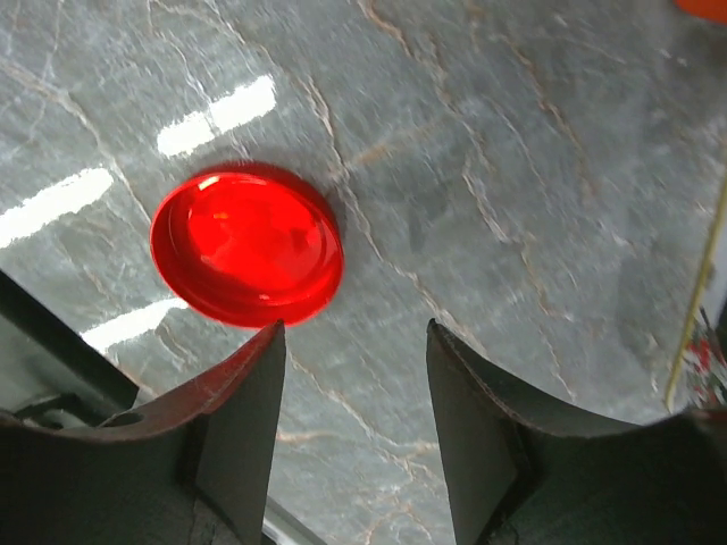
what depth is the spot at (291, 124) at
13.5 cm
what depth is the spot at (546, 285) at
17.2 cm
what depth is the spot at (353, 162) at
14.2 cm
